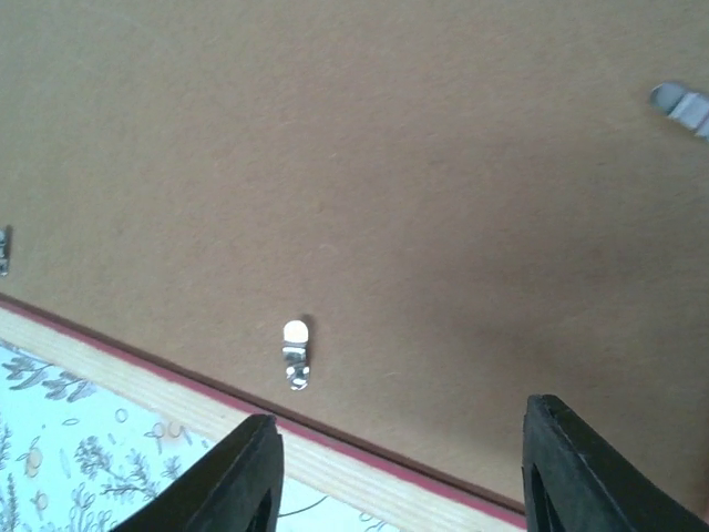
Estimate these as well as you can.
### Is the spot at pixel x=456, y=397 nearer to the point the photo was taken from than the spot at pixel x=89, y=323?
Yes

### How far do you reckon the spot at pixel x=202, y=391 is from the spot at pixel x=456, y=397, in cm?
9.6

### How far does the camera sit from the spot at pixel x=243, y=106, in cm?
18.9

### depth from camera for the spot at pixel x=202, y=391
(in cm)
17.8

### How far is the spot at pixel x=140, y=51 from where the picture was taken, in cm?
22.0

